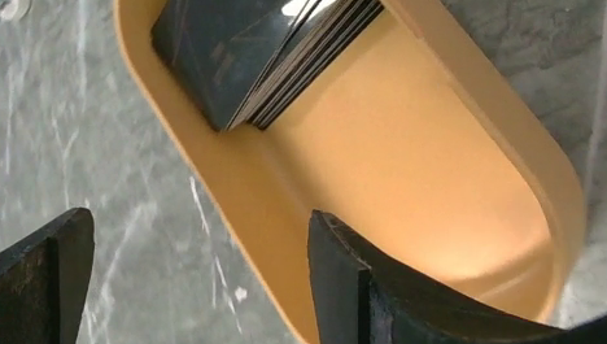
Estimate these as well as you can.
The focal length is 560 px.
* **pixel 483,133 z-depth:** 194 millimetres
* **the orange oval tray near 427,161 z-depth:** 206 millimetres
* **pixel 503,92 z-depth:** 174 millimetres
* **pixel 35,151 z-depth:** 368 millimetres
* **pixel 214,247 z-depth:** 285 millimetres
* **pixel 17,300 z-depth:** 90 millimetres
